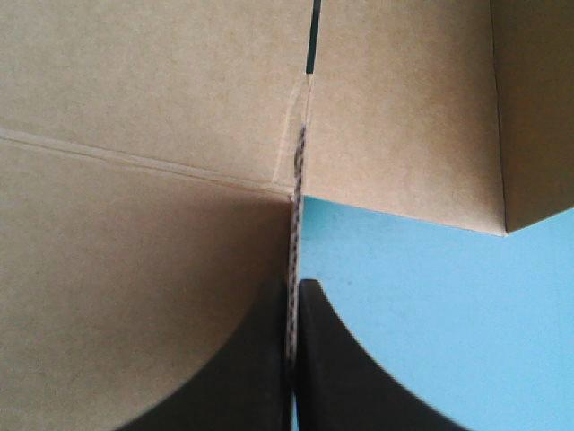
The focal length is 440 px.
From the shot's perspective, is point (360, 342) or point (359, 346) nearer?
point (359, 346)

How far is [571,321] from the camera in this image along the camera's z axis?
1.245 feet

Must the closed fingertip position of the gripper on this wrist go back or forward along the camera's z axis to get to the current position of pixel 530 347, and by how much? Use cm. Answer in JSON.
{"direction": "forward", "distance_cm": 23.2}

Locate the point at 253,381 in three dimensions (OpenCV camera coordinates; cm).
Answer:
(-0.5, 3.0, 7.3)

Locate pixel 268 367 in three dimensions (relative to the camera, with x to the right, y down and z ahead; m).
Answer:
(-0.003, 0.030, 0.077)

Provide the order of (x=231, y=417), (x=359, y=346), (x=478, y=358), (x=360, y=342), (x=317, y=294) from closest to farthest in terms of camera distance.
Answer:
(x=231, y=417), (x=359, y=346), (x=317, y=294), (x=360, y=342), (x=478, y=358)

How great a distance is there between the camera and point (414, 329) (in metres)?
0.306

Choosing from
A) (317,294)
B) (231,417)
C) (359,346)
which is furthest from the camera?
(317,294)

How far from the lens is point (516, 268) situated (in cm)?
35.6

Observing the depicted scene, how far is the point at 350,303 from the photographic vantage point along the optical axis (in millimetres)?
285

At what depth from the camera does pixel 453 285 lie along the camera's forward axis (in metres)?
0.325

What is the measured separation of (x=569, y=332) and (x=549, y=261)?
0.208 ft

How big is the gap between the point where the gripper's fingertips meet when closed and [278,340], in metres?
0.035

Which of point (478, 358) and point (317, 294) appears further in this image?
point (478, 358)

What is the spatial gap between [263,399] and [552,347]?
0.383 meters

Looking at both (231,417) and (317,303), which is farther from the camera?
(317,303)

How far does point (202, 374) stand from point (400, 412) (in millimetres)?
32

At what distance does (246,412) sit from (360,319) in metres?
0.236

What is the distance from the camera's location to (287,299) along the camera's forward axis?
4.16 inches

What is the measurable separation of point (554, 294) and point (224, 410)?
390 mm

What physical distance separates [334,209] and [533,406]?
234 mm

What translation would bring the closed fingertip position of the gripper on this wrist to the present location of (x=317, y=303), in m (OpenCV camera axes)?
(0.006, -0.007, -0.020)

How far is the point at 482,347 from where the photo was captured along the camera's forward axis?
0.332 m

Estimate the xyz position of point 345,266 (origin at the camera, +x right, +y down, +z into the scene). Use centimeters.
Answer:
(3.9, 4.6, 28.6)

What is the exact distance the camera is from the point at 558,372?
0.366m

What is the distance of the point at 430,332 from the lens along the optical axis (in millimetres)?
312
